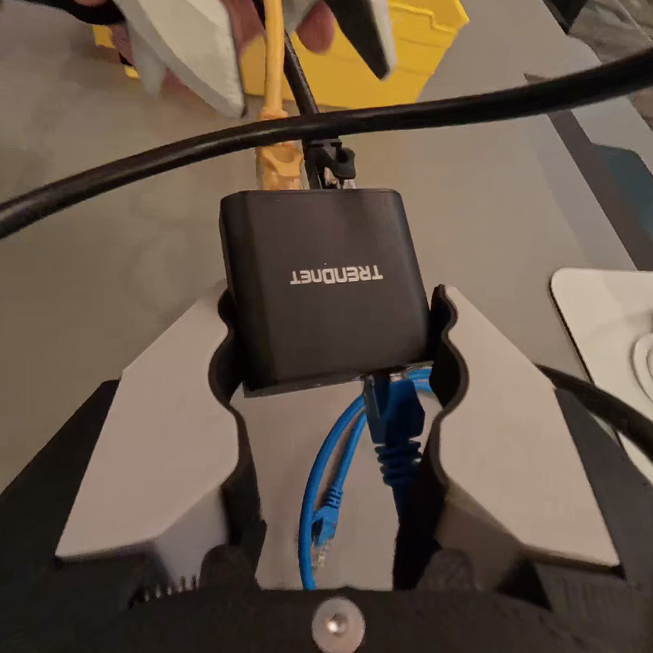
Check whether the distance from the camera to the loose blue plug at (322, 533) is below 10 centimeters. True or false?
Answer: False
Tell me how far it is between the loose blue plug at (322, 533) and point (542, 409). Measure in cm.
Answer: 17.6
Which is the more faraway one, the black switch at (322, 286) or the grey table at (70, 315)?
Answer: grey table
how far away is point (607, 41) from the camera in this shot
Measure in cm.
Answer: 264.3
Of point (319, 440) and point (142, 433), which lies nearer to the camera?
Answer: point (142, 433)
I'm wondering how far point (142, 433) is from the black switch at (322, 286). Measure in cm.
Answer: 5.3
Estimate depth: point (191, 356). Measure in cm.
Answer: 9.8
